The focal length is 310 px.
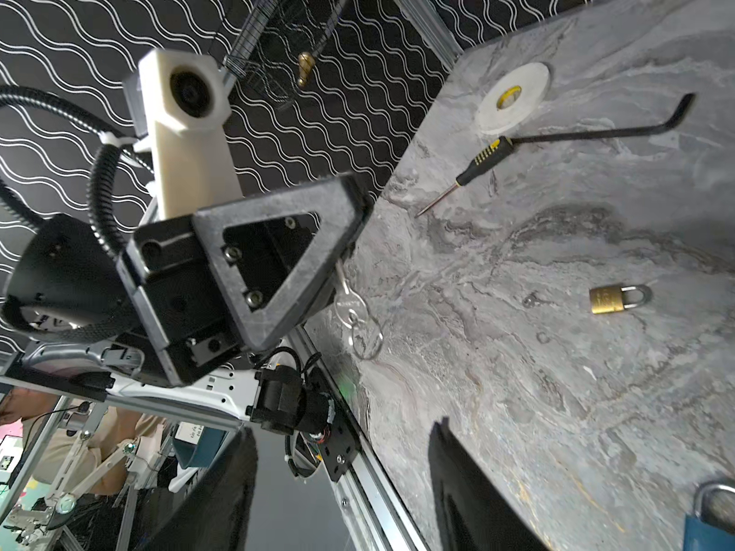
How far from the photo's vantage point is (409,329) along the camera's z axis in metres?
0.497

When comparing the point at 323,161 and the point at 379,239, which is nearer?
the point at 379,239

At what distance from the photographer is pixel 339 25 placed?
643 millimetres

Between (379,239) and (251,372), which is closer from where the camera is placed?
(251,372)

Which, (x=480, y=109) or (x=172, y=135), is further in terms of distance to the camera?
(x=480, y=109)

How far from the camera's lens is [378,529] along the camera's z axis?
15.67 inches

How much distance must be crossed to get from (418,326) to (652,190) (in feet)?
0.990

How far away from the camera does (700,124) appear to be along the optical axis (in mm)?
331

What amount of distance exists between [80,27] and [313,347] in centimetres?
65.9

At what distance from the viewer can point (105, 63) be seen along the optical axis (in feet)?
1.549

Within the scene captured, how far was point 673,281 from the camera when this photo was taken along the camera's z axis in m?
0.298

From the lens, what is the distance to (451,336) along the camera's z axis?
0.437 m

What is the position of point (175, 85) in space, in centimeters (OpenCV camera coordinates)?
(-9.1, -8.5, 13.7)

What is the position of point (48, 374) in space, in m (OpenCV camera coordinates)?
(-0.389, 0.114, 0.345)

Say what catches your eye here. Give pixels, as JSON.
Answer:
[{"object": "key", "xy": [348, 303]}]

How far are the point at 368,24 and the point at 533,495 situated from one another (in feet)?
2.681

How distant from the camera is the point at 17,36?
41.5cm

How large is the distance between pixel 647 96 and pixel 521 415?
0.370m
